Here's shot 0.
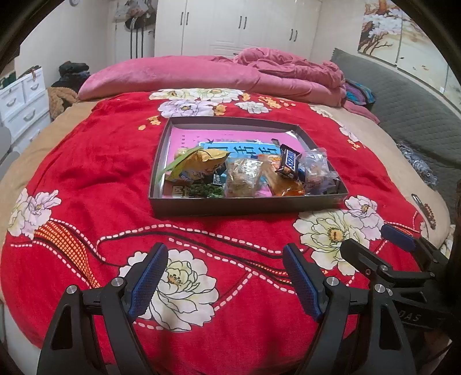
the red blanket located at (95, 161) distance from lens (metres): 0.258
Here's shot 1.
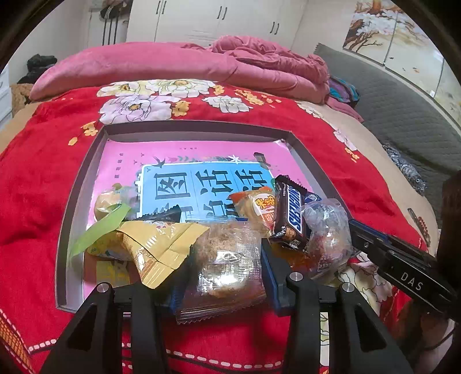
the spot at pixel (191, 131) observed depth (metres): 0.245
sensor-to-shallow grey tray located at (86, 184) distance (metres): 0.148
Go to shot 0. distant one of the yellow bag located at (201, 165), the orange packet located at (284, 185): orange packet
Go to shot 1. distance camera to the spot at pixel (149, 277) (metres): 0.068
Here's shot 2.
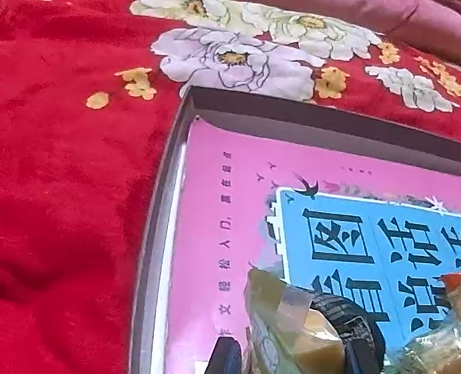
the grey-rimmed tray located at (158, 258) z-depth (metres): 0.177
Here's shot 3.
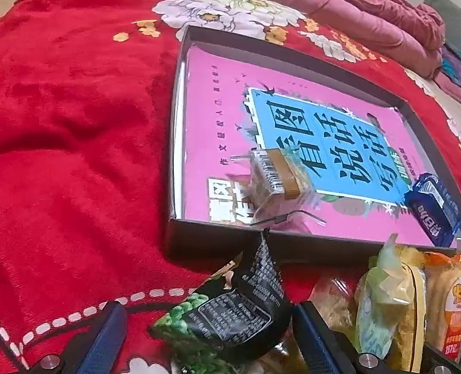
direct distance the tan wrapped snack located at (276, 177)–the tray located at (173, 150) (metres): 0.056
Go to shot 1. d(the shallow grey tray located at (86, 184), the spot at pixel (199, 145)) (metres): 0.160
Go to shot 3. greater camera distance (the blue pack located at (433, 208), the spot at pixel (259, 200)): blue pack located at (433, 208)
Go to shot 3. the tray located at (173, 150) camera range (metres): 0.136
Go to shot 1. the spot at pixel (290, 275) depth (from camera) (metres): 0.077
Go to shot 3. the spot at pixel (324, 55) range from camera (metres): 0.350
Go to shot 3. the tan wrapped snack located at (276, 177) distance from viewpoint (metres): 0.149
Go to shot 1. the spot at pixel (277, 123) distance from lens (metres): 0.336
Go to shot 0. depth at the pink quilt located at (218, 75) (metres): 0.585
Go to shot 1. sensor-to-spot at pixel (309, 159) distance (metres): 0.255
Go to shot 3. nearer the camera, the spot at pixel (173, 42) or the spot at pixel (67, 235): spot at pixel (67, 235)
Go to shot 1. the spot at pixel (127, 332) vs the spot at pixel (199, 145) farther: spot at pixel (199, 145)
